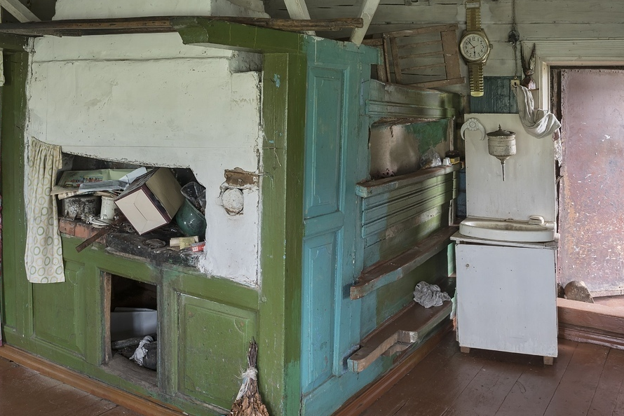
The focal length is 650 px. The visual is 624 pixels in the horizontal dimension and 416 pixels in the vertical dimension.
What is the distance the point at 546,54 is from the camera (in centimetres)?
491

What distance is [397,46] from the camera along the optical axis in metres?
4.91

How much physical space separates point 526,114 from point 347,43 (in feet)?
5.79

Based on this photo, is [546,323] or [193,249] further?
[546,323]

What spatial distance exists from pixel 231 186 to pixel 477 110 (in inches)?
105

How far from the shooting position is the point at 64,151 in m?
3.89

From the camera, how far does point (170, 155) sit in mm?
3406

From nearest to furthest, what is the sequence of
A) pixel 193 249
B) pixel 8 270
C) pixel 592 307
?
pixel 193 249, pixel 8 270, pixel 592 307

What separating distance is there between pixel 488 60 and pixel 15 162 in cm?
352

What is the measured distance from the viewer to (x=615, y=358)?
474cm

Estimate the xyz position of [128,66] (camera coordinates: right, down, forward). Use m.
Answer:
(-1.00, -0.77, 3.50)

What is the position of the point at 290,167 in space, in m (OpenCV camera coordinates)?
(-0.10, -0.19, 3.07)

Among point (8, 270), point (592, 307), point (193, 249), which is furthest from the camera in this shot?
point (592, 307)

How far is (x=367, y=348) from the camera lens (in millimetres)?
3730

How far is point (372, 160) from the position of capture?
158 inches

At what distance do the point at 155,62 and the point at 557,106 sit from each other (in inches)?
150

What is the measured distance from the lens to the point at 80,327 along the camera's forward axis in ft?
13.1

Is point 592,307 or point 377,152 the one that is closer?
point 377,152

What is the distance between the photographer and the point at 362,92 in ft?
12.0

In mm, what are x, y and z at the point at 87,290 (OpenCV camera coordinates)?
(-1363, 499, 3940)

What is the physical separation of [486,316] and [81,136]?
2.95m

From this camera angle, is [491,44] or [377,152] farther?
[491,44]

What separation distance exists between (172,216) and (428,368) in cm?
204
